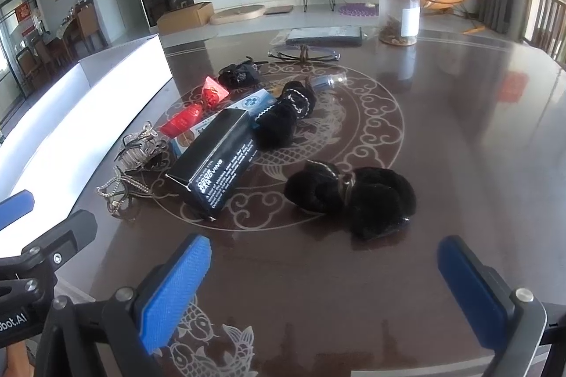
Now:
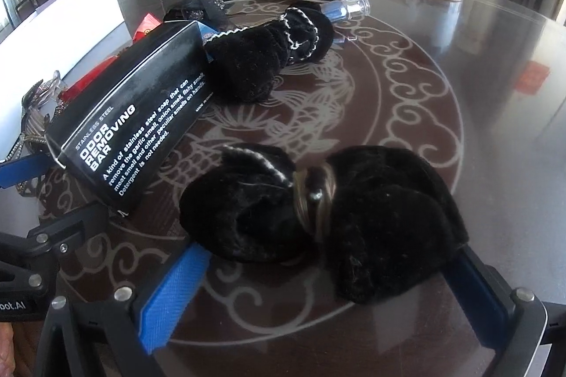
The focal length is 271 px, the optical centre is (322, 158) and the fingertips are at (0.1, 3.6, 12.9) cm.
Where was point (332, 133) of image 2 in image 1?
[337, 135]
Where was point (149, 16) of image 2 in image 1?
[209, 78]
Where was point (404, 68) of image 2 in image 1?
[372, 99]
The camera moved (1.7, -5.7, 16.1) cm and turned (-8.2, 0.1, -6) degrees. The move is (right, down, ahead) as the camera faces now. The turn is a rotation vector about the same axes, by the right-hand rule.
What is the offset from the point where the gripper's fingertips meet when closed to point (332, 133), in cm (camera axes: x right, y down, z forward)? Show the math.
Same point in image 1: (337, 135)
Lens distortion: small
Corrected for the turn = (337, 135) rotated by (8.2, -0.1, 6) degrees = (341, 97)
Disparity in y = 97 − 133 = -36 px
Pixels from centre = 97 − 158 = -61 px
Depth = (focal length × move down − pixels from centre × move ahead) ÷ disparity = (271 × (-5.7) − (-61) × 16.1) ÷ (-36) = (-1544.7 − (-982.1)) ÷ (-36) = -562.6 ÷ (-36) = 15.6 cm
Right of the camera = (x − centre x) × depth ÷ focal length = (332 − 322) × 15.6 ÷ 271 = 0.6 cm
Down from the camera = (y − centre y) × depth ÷ focal length = (133 − 158) × 15.6 ÷ 271 = -1.4 cm
From the fingertips = (right, down, depth) − fingertips = (0.6, -1.4, 15.6) − (0.1, 3.6, 12.9) = (0.5, -5.0, 2.7) cm
Between the fingers? no
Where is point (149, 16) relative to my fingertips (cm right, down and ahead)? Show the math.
Same point in image 1: (209, 78)
Lens distortion: too large to triangulate
Depth by eye ≈ 20.1 cm
Right of the camera ≈ -17.1 cm
Down from the camera ≈ -14.2 cm
From the fingertips = (right, down, depth) − fingertips = (-17.1, -14.2, 20.1) − (0.1, 3.6, 12.9) = (-17.2, -17.8, 7.2) cm
Between the fingers? no
